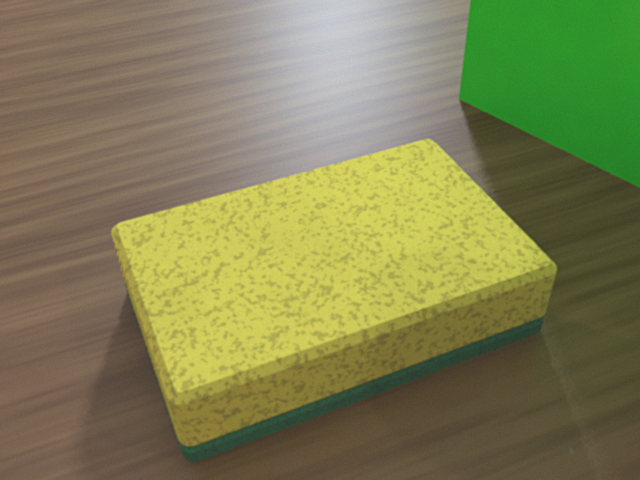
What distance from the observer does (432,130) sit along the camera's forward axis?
0.965 ft

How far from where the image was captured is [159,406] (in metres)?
0.198

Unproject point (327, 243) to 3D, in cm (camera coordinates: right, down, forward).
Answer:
(0.2, 0.1, 20.5)

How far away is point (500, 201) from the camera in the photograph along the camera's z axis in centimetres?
26.0

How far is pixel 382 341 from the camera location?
18.5cm

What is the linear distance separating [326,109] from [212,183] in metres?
0.065

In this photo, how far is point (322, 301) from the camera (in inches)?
7.44

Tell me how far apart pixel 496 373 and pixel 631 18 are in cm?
12.4

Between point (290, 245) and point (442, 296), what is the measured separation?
44 mm

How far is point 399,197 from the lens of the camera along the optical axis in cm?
22.0

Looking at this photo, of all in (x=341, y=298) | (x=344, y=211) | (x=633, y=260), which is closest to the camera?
(x=341, y=298)

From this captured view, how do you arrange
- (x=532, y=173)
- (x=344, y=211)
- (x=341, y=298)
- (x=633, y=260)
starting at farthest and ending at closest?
(x=532, y=173) → (x=633, y=260) → (x=344, y=211) → (x=341, y=298)

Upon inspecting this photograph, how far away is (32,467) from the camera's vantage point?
7.28 inches

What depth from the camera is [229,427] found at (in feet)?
0.593

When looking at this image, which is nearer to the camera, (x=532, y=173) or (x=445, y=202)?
(x=445, y=202)

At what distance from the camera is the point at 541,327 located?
216mm

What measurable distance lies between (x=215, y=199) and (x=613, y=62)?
0.463ft

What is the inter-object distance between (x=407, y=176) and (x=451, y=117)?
0.084 metres

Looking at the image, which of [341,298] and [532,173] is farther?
[532,173]

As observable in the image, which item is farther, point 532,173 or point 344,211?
point 532,173

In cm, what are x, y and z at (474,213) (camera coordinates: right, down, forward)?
(4.4, -0.8, 21.4)

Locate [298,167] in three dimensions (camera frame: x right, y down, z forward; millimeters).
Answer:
(-8, -27, 277)

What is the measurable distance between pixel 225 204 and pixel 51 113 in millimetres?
130
